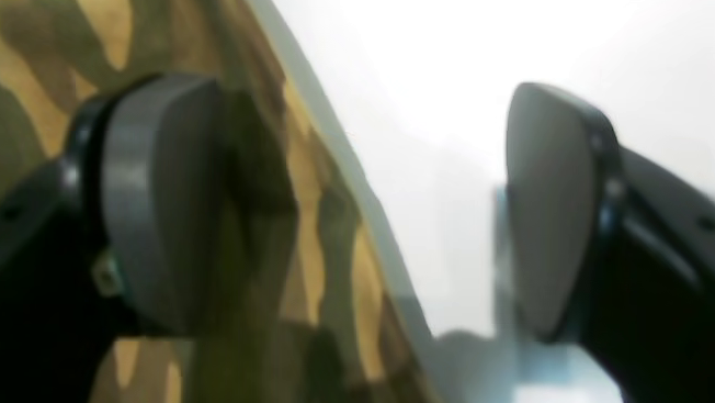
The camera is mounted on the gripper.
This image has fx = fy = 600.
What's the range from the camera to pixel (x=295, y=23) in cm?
Roughly 12.1 cm.
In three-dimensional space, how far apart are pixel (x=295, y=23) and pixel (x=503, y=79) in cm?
That's roughly 4.3 cm.
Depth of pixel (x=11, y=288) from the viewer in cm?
It's 6.8 cm away.
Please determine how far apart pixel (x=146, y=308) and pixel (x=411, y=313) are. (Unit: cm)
Somewhere around 5.2 cm.
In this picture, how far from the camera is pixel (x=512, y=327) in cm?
Pixel (x=512, y=327) sits about 11.8 cm away.
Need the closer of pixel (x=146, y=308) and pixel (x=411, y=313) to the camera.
The closer one is pixel (x=146, y=308).
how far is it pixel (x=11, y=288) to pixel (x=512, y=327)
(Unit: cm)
Roughly 8.6 cm.
